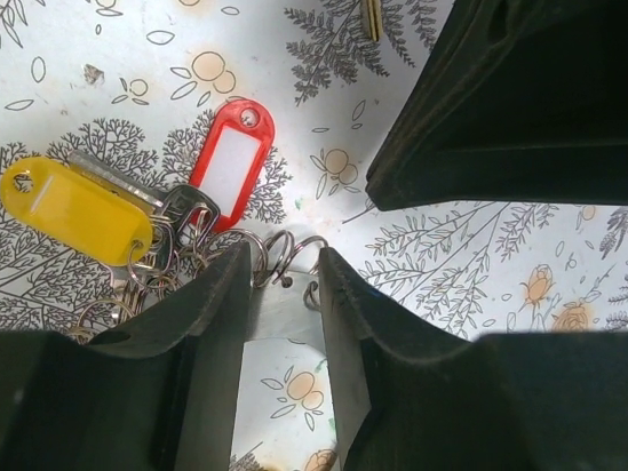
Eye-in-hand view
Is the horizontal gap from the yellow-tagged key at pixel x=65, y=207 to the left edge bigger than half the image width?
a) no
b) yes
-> a
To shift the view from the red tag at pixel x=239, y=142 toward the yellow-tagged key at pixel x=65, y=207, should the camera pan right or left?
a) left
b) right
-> a
